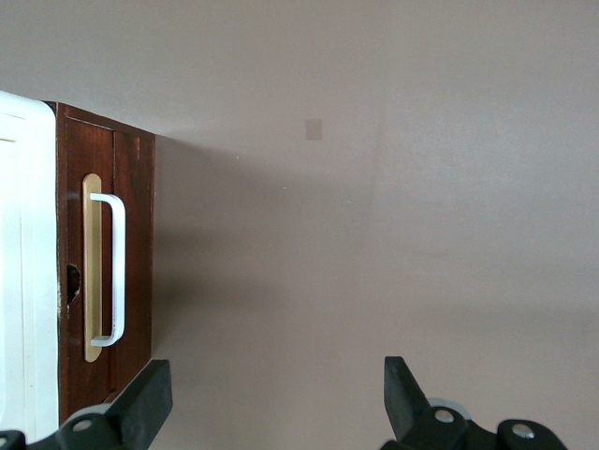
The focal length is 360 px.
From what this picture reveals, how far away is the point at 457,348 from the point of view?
56.3 cm

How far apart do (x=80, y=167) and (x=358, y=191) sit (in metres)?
0.350

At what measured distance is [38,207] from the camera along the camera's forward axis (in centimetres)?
31.7

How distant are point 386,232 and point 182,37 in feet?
1.321

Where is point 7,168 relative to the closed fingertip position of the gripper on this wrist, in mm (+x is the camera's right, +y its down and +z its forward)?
(-217, -100, 118)

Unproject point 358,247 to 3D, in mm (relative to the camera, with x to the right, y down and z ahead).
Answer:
(85, 27, 543)

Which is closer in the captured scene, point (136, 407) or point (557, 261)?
point (136, 407)

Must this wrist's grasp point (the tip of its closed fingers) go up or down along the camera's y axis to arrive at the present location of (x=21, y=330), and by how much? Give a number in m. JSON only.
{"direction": "down", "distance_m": 0.032}

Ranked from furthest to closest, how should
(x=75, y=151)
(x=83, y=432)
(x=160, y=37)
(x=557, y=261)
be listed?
(x=557, y=261) > (x=160, y=37) > (x=75, y=151) > (x=83, y=432)

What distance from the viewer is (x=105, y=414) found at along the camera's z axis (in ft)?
0.360

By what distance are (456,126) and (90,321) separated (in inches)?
20.91

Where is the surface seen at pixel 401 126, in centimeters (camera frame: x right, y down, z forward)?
(14.1, -14.9, 51.9)

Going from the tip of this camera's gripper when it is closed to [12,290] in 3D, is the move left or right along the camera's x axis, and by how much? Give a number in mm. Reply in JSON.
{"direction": "left", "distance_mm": 223}

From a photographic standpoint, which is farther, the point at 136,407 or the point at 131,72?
the point at 131,72

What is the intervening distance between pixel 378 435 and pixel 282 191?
1.376 ft

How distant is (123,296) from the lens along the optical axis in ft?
1.356

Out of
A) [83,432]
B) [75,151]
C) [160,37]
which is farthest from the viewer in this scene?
[160,37]

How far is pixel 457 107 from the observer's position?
51.5 cm

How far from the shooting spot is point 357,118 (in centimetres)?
51.8

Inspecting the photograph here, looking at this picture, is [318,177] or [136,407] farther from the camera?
[318,177]

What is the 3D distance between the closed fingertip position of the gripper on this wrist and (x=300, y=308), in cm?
39.9

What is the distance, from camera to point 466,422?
0.330ft

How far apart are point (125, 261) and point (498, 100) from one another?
0.556 m

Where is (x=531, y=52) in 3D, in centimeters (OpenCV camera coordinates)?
(32.0, -24.7, 50.4)

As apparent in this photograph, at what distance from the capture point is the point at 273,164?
529 millimetres

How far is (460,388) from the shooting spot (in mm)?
573

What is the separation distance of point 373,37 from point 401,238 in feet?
0.941
